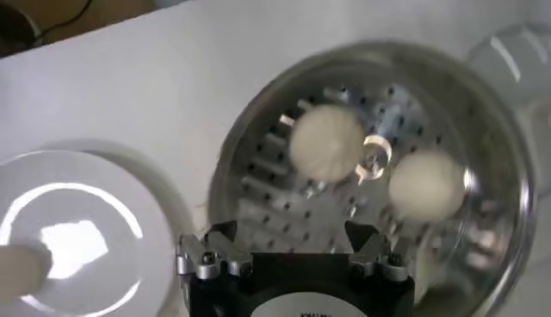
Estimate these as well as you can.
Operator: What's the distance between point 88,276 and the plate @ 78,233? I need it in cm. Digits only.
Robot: 7.1
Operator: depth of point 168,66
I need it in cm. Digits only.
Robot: 42.3
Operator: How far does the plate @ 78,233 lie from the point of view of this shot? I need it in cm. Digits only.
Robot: 43.0
